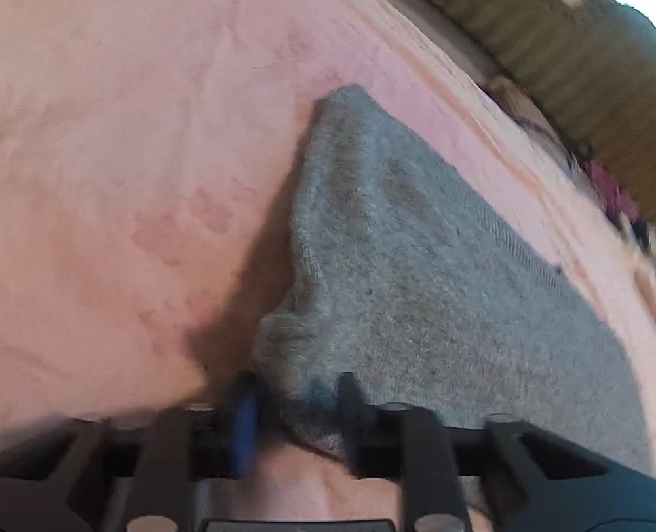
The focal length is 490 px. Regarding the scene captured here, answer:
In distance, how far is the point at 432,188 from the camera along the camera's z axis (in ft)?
1.03

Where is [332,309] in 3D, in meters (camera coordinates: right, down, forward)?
(0.002, 0.016, 0.180)

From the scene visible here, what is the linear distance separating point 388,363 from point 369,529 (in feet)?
0.42

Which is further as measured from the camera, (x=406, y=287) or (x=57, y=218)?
(x=406, y=287)

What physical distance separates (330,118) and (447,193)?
0.306ft

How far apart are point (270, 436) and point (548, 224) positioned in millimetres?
507

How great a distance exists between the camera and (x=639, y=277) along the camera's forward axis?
807 mm

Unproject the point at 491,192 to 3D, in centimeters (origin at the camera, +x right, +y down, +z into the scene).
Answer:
(16.2, -7.2, 46.8)

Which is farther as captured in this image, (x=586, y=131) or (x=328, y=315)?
(x=586, y=131)

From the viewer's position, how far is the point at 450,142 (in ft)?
1.54

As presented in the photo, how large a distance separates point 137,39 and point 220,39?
0.07 meters

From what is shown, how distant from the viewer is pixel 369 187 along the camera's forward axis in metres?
0.25

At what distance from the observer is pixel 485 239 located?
1.057ft

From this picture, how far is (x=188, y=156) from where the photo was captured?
0.683 feet

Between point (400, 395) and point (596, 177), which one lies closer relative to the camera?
point (400, 395)

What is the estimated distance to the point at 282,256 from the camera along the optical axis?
21.0 cm

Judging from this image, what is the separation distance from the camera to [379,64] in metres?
0.47
